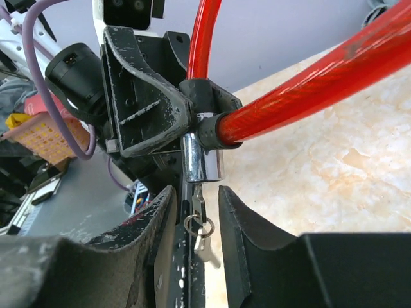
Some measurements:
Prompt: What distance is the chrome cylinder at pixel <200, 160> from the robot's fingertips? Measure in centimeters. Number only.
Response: 2.1

